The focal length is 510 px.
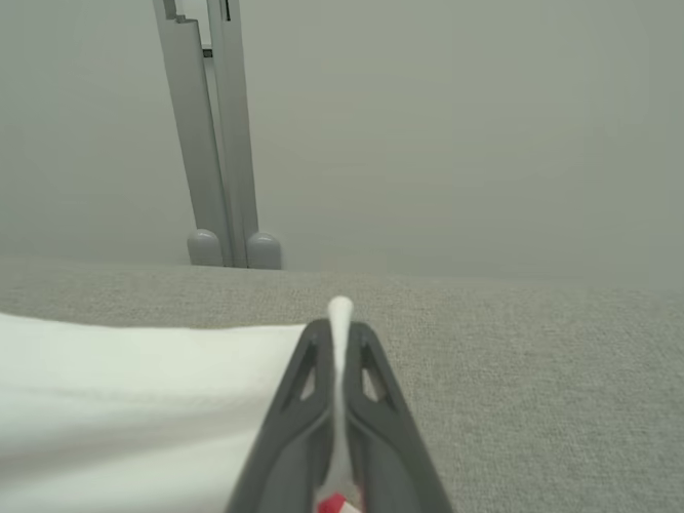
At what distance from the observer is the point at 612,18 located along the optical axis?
1.588 feet

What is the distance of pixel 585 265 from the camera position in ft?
1.977

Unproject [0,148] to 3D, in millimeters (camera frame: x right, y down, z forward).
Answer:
(-395, -126, 571)

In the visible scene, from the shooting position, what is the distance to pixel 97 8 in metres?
0.497

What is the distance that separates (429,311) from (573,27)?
0.357 metres

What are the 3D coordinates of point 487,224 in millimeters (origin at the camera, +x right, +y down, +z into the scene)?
(164, -36, 587)

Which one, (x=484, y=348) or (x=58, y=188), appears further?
(x=58, y=188)

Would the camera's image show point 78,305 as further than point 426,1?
No

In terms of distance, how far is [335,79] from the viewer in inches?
20.57

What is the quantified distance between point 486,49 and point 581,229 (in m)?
0.227

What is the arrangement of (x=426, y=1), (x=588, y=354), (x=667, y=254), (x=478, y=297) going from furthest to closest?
(x=667, y=254) → (x=426, y=1) → (x=478, y=297) → (x=588, y=354)

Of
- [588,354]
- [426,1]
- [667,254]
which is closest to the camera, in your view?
[588,354]

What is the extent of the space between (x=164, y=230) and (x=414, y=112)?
32.1cm

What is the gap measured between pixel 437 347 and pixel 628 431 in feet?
0.288

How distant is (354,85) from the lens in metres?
0.524

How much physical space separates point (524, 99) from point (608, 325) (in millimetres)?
317

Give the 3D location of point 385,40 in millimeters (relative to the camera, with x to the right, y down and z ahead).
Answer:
(40, -207, 503)

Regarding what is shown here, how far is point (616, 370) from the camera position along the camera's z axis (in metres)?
0.239

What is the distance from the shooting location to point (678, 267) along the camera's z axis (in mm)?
595

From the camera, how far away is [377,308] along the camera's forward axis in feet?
0.946

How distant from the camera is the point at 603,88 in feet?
1.680

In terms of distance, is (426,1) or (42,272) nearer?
(42,272)

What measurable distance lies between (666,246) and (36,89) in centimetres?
71.5
